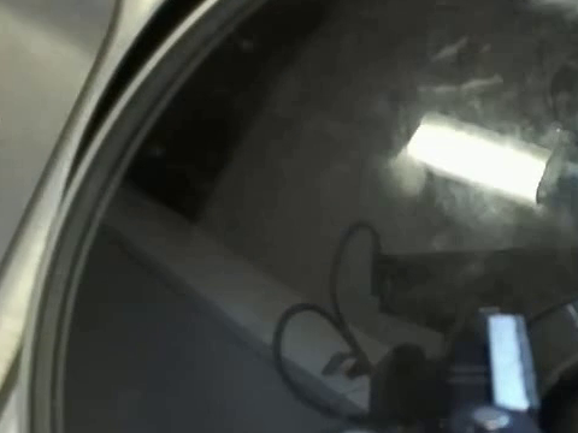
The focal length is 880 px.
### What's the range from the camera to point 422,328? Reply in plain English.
From where the picture was taken, point 422,328 is about 21.5 cm away.

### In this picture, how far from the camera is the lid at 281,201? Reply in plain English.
The lid at 281,201 appears at a camera distance of 22.4 cm.

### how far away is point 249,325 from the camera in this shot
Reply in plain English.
Point 249,325 is at a depth of 22.3 cm.

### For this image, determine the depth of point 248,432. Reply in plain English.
Seen from the camera, point 248,432 lies at a depth of 22.3 cm.

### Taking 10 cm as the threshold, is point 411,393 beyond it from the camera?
Yep.

